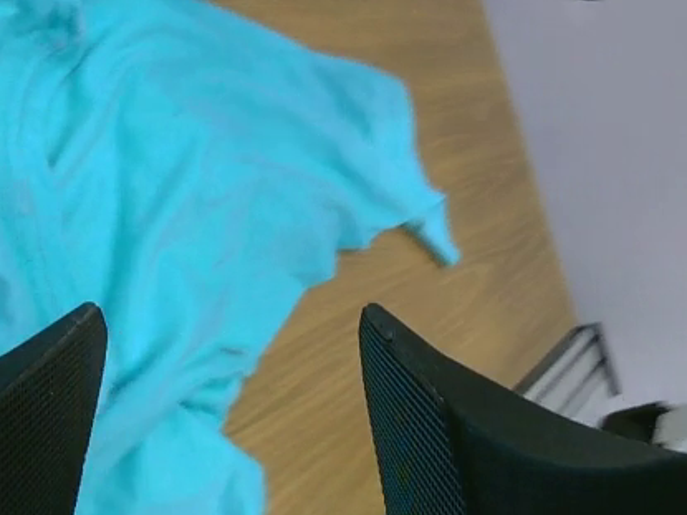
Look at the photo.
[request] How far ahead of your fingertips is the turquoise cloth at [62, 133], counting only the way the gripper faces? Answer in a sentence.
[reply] The turquoise cloth at [62, 133] lies ahead of the gripper tips, along the gripper axis, by 17.1 cm.
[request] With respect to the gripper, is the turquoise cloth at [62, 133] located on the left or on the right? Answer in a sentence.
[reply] With the gripper as reference, the turquoise cloth at [62, 133] sits to the left.
